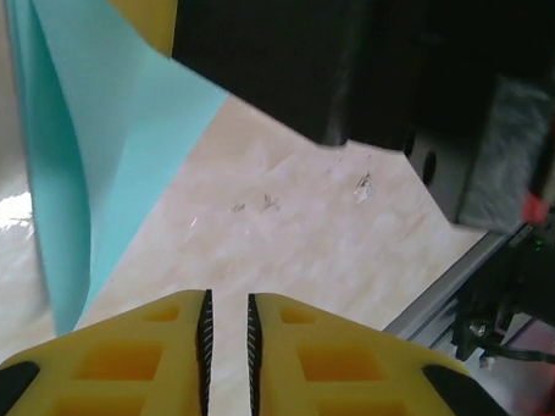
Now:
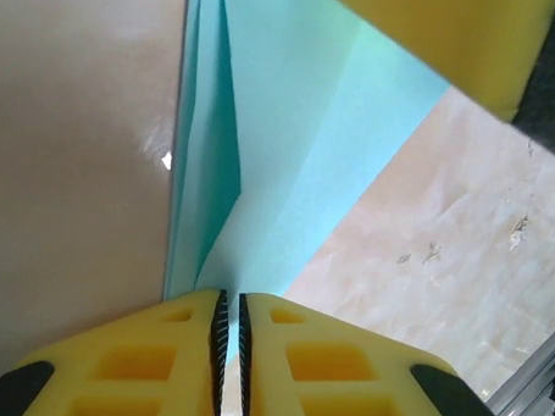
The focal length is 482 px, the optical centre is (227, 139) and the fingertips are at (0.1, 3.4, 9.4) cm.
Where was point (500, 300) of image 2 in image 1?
[360, 248]
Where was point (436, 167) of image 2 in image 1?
[253, 132]
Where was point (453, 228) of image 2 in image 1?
[286, 183]
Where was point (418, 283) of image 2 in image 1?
[261, 229]
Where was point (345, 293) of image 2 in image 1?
[184, 234]
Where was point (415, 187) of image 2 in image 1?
[235, 148]
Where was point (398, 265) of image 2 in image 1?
[234, 212]
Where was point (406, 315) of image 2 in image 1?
[255, 256]
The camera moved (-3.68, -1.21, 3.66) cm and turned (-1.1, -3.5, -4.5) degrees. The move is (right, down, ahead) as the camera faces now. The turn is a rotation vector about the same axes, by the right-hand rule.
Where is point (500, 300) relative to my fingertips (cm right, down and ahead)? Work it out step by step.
In image 1: (360, 248)
Lens distortion: small
Without the rotation = (360, 248) rotated by (1.1, 3.5, 4.5) degrees = (383, 252)
Parallax in x = 383 - 500 = -117 px
Pixels from centre = 383 - 227 = 156 px
Depth = (focal length * move right - pixels from centre * move ahead) / parallax = (482 * (-3.68) - 156 * 3.66) / (-117) = (-1773.76 - 570.96) / (-117) = -2344.72 / (-117) = 20.0 cm
Right of the camera: about 11.5 cm
Down from the camera: about 6.8 cm
From the fingertips = (right, down, depth) - fingertips = (11.5, 6.8, 20.0) - (0.1, 3.4, 9.4) = (11.4, 3.4, 10.6) cm
Would the fingertips close on that exact spot? no
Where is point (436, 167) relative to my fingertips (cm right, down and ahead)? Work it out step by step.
In image 1: (253, 132)
Lens distortion: small
Without the rotation = (253, 132) rotated by (1.1, 3.5, 4.5) degrees = (283, 126)
Parallax in x = 283 - 436 = -153 px
Pixels from centre = 283 - 227 = 56 px
Depth = (focal length * move right - pixels from centre * move ahead) / parallax = (482 * (-3.68) - 56 * 3.66) / (-153) = (-1773.76 - 204.96) / (-153) = -1978.72 / (-153) = 12.9 cm
Right of the camera = (x - centre x) * depth / focal length = (436 - 227) * 12.9 / 482 = 5.6 cm
Down from the camera = (y - centre y) * depth / focal length = (167 - 139) * 12.9 / 482 = 0.7 cm
From the fingertips = (right, down, depth) - fingertips = (5.6, 0.7, 12.9) - (0.1, 3.4, 9.4) = (5.5, -2.7, 3.5) cm
Would the fingertips close on that exact spot? no
